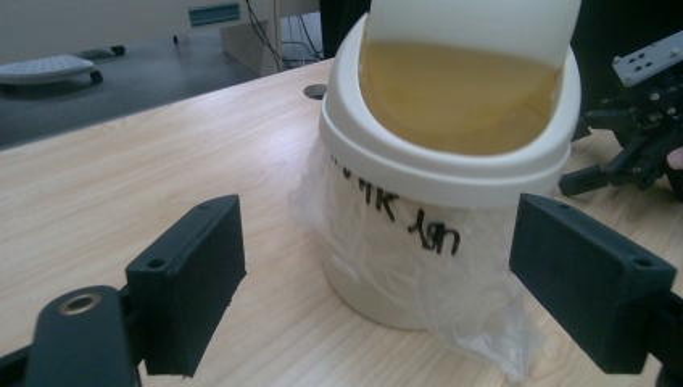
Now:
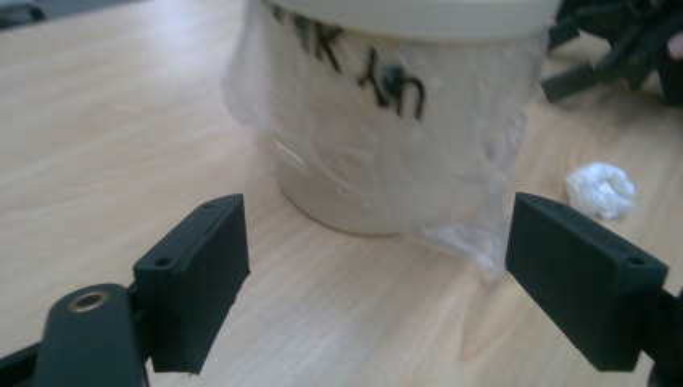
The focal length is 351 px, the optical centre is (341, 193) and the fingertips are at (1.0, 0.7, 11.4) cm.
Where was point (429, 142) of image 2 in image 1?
[461, 269]
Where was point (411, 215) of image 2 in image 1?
[445, 322]
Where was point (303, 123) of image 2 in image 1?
[360, 248]
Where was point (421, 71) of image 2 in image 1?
[457, 224]
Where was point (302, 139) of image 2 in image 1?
[357, 259]
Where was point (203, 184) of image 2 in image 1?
[259, 273]
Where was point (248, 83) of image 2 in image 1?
[314, 207]
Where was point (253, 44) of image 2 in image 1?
[322, 183]
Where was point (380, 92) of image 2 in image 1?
[425, 238]
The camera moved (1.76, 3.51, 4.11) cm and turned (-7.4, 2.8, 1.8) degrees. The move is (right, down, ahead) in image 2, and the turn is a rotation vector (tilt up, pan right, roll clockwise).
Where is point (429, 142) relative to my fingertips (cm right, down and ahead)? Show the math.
Match in image 1: (461, 269)
Lens distortion: small
With the camera's turn undone = (461, 269) rotated by (7.4, -2.8, -1.8) degrees = (442, 218)
Disparity in y = 218 - 142 = 76 px
Pixels from centre = 218 - 193 = 25 px
Depth = (focal length × move down - pixels from centre × move ahead) / disparity = (351 × 3.51 - 25 × 4.11) / 76 = (1232.01 - 102.75) / 76 = 1129.26 / 76 = 14.9 cm
Right of the camera = (x - centre x) × depth / focal length = (429 - 341) × 14.9 / 351 = 3.7 cm
Down from the camera = (y - centre y) × depth / focal length = (142 - 193) × 14.9 / 351 = -2.2 cm
Offset = (right, down, depth) - fingertips = (3.7, -2.2, 14.9) - (1.0, 0.7, 11.4) = (2.7, -2.9, 3.5) cm
Would closing now pinch that exact spot? no
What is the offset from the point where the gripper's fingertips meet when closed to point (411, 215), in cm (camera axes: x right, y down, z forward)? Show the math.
Match in image 1: (445, 322)
Lens distortion: small
With the camera's turn undone = (445, 322) rotated by (7.4, -2.8, -1.8) degrees = (426, 268)
Disparity in y = 268 - 215 = 53 px
Pixels from centre = 268 - 193 = 75 px
Depth = (focal length × move down - pixels from centre × move ahead) / disparity = (351 × 3.51 - 75 × 4.11) / 53 = (1232.01 - 308.25) / 53 = 923.76 / 53 = 17.4 cm
Right of the camera = (x - centre x) × depth / focal length = (411 - 341) × 17.4 / 351 = 3.5 cm
Down from the camera = (y - centre y) × depth / focal length = (215 - 193) × 17.4 / 351 = 1.1 cm
Offset = (right, down, depth) - fingertips = (3.5, 1.1, 17.4) - (1.0, 0.7, 11.4) = (2.5, 0.4, 6.0) cm
Would closing now pinch that exact spot? no
